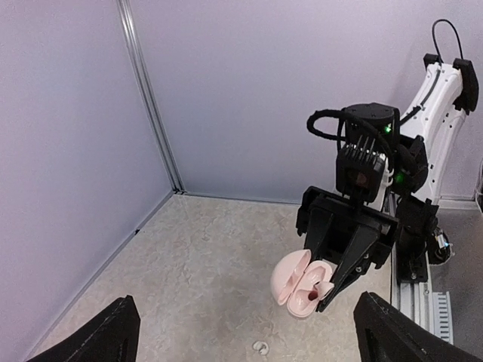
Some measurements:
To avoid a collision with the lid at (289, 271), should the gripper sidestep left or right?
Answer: Left.
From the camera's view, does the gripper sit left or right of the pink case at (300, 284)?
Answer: Left.
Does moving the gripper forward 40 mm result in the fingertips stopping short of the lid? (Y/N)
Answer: Y.
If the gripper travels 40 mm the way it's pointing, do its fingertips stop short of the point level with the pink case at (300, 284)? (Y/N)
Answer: Y.
